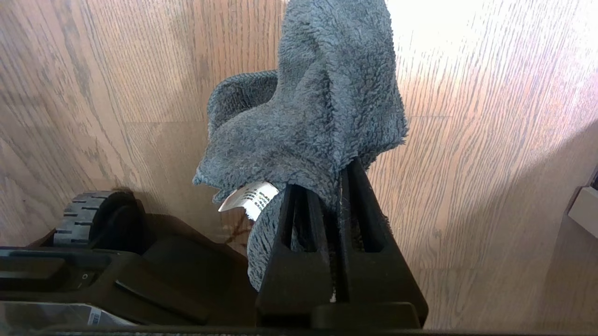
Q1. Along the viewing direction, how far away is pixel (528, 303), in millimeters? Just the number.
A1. 633

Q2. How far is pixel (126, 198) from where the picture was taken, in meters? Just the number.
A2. 0.497

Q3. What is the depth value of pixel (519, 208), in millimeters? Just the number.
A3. 528

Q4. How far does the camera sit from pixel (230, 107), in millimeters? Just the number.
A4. 151

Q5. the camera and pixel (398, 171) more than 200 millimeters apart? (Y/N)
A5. Y

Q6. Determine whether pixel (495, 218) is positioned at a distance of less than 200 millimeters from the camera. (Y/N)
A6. N

